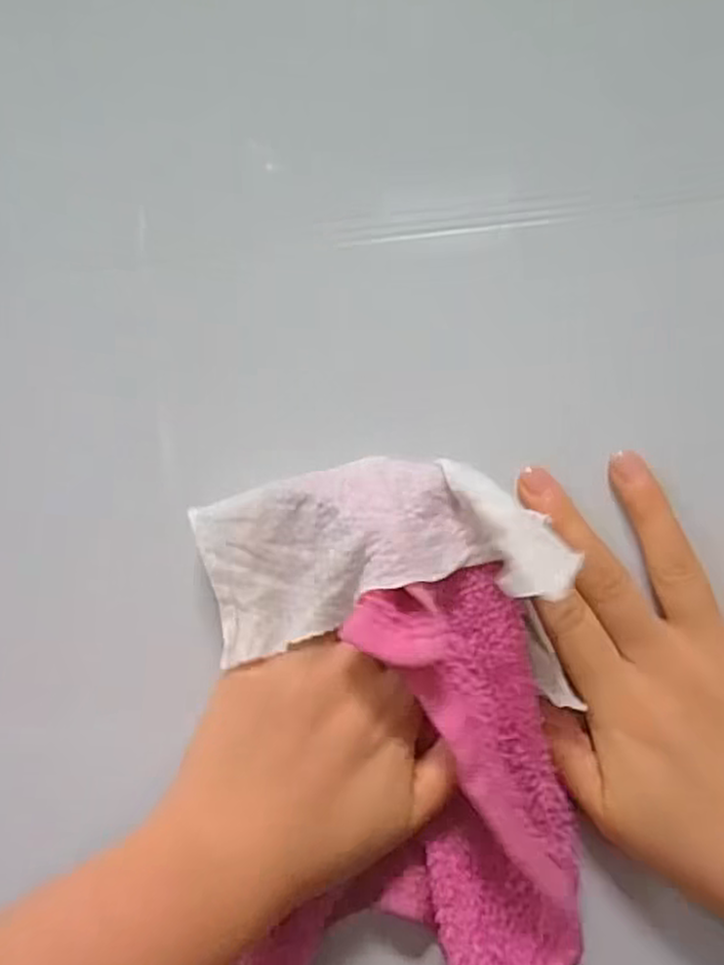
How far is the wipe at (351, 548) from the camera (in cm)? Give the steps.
Edge pixels: (189, 520), (581, 565)
Real size ≈ 14.6 cm
Apparent size = √((581 − 189)² + (565 − 520)²) = 395 px
Focal length ≈ 760 px
Depth = focal length × real size ÷ apparent size = 760 × 14.6 ÷ 395 = 28.1 cm
